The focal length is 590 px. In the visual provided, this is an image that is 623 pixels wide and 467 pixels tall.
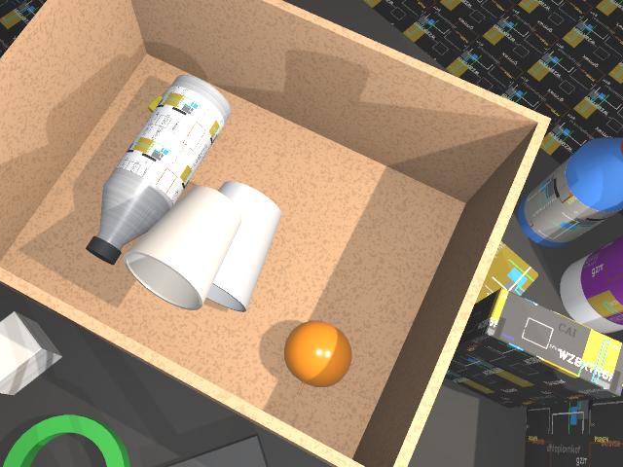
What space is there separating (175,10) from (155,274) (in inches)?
10.12

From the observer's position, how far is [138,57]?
0.63 meters

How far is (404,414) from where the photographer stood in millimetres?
412

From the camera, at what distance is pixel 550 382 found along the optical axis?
428mm

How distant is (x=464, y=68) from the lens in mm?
1775

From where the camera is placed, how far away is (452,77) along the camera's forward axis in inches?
18.44

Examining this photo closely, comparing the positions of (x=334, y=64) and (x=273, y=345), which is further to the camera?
(x=273, y=345)

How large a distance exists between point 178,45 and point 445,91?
285 mm

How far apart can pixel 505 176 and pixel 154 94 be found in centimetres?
37.4

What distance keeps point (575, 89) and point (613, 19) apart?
0.29m

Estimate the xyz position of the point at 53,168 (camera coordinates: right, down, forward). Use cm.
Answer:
(-25.9, -6.5, 57.1)

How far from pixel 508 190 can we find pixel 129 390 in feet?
1.22

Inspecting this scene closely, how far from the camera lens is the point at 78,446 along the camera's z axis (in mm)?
513

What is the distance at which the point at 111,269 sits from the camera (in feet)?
1.85

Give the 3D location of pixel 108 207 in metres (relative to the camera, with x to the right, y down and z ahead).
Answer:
(-0.186, -0.024, 0.528)

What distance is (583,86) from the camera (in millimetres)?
1787

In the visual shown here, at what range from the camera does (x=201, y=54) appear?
59.6cm

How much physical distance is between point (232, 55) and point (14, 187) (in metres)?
0.24

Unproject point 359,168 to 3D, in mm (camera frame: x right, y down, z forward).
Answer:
(50, -68, 622)
